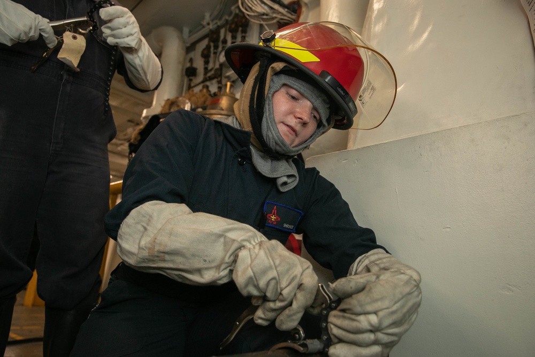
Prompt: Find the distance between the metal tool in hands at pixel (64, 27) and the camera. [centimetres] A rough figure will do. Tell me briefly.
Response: About 95 cm from the camera.

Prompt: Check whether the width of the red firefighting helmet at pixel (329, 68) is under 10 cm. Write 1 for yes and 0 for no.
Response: 0

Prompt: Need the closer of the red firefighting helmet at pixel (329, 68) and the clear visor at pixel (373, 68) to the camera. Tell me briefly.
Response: The red firefighting helmet.

